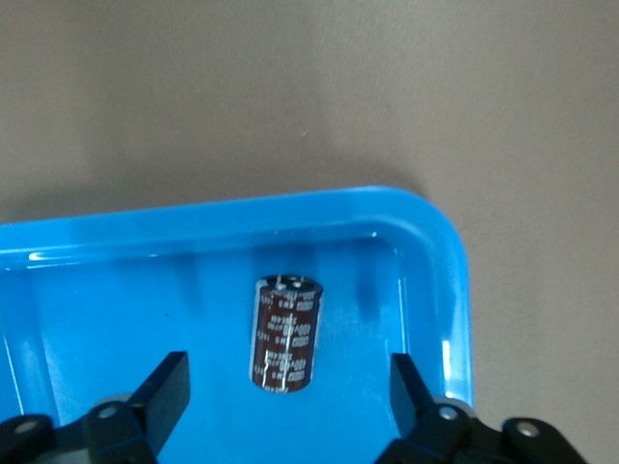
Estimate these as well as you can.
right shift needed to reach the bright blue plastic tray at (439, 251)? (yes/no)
yes
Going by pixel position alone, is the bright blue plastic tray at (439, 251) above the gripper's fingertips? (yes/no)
yes
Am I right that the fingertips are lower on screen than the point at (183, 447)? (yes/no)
no
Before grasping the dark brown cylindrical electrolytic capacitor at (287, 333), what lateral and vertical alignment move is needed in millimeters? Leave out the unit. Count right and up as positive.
[0, 22]
